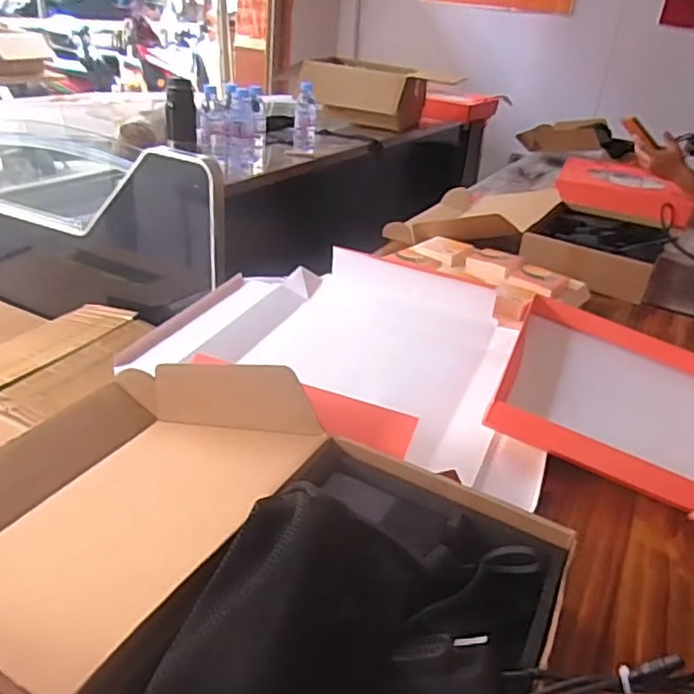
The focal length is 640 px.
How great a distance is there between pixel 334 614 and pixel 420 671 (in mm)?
69

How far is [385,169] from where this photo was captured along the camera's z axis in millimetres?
2852

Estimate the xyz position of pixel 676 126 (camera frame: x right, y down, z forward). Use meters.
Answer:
(1.121, -0.750, 2.181)

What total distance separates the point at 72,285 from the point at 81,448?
1.373 m

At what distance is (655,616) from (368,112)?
6.343 ft

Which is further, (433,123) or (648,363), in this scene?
(433,123)

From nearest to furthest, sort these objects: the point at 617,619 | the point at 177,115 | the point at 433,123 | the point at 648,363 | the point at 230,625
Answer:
the point at 230,625 → the point at 617,619 → the point at 648,363 → the point at 177,115 → the point at 433,123

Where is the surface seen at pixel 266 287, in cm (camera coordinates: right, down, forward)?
(-14.0, -10.3, 110.8)

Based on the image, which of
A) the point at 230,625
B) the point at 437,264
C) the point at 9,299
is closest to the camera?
the point at 230,625

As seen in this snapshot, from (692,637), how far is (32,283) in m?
1.975

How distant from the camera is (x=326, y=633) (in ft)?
1.406

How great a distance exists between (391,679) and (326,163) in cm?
165.1

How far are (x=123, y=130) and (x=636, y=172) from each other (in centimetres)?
160.2

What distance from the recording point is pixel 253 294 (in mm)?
1079

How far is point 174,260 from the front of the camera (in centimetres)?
265.7

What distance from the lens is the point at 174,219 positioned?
2.638 m

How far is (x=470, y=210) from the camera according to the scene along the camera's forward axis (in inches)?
68.62

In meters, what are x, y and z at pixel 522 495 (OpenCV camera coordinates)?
(0.197, 0.167, 0.717)

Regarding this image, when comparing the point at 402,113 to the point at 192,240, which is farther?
the point at 192,240

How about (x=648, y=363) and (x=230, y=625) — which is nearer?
(x=230, y=625)

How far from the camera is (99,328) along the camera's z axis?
153.9cm

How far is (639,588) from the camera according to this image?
0.633 m

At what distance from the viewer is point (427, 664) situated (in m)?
0.436
